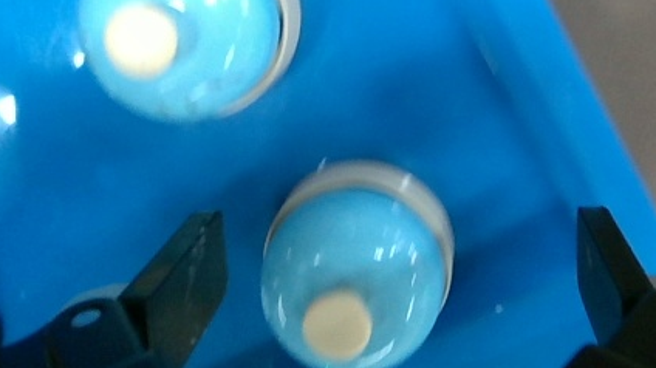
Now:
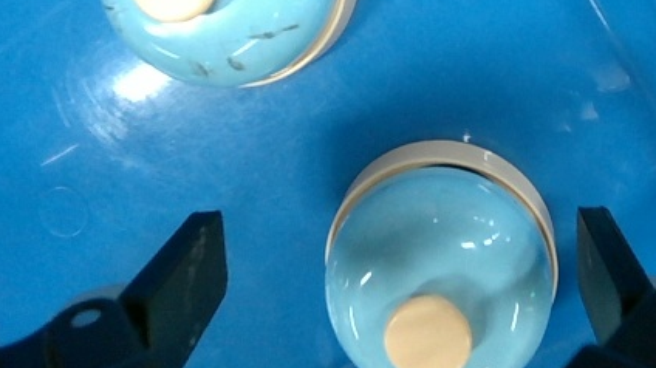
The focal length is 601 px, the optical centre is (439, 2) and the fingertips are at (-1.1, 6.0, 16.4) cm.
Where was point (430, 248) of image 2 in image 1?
[345, 253]
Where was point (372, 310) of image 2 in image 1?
[296, 302]
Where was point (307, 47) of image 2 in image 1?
[252, 88]
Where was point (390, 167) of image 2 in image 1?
[319, 183]
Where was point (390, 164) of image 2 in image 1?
[319, 182]
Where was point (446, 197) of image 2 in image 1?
[360, 212]
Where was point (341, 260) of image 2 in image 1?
[274, 261]
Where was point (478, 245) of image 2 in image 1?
[384, 250]
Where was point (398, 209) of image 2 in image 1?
[322, 221]
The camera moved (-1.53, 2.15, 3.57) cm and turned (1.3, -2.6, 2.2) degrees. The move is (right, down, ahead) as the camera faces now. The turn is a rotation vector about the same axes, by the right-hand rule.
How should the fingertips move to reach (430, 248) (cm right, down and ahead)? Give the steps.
Same point in image 1: (345, 253)
Lens distortion: small
Without the rotation = (345, 253) rotated by (-1.3, 2.6, -2.2) degrees = (382, 271)
Parallax in x = 382 − 430 = -48 px
Pixels from centre = 382 − 439 = -57 px
Depth = (focal length × move right − pixels from centre × move ahead) / parallax = (601 × (-1.53) − (-57) × 3.57) / (-48) = (-919.53 − (-203.49)) / (-48) = -716.04 / (-48) = 14.9 cm
Right of the camera = (x − centre x) × depth / focal length = (430 − 439) × 14.9 / 601 = -0.2 cm
Down from the camera = (y − centre y) × depth / focal length = (248 − 2) × 14.9 / 601 = 6.1 cm
Offset = (right, down, depth) − fingertips = (-0.2, 6.1, 14.9) − (-1.1, 6.0, 16.4) = (0.9, 0.1, -1.5) cm
Is that point where the fingertips would close? yes
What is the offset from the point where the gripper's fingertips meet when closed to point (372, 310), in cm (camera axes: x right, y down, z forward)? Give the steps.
Same point in image 1: (296, 302)
Lens distortion: small
Without the rotation = (296, 302) rotated by (-1.3, 2.6, -2.2) degrees = (335, 321)
Parallax in x = 335 − 372 = -37 px
Pixels from centre = 335 − 439 = -104 px
Depth = (focal length × move right − pixels from centre × move ahead) / parallax = (601 × (-1.53) − (-104) × 3.57) / (-37) = (-919.53 − (-371.28)) / (-37) = -548.25 / (-37) = 14.8 cm
Right of the camera = (x − centre x) × depth / focal length = (372 − 439) × 14.8 / 601 = -1.6 cm
Down from the camera = (y − centre y) × depth / focal length = (310 − 2) × 14.8 / 601 = 7.6 cm
Offset = (right, down, depth) − fingertips = (-1.6, 7.6, 14.8) − (-1.1, 6.0, 16.4) = (-0.5, 1.6, -1.6) cm
Is that point where the fingertips would close? maybe
